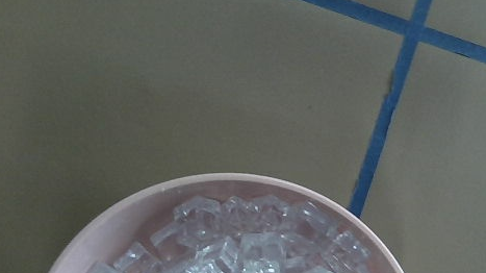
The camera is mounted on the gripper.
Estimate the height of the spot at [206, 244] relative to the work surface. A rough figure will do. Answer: 4 cm.
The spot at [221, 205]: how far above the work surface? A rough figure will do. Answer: 4 cm.
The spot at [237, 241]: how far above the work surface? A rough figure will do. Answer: 4 cm.
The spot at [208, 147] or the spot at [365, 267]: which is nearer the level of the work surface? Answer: The spot at [208, 147].
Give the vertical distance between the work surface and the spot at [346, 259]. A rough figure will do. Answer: 6 cm.
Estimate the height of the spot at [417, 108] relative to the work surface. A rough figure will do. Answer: 0 cm.
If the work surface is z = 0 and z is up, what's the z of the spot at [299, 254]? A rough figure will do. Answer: 5 cm.
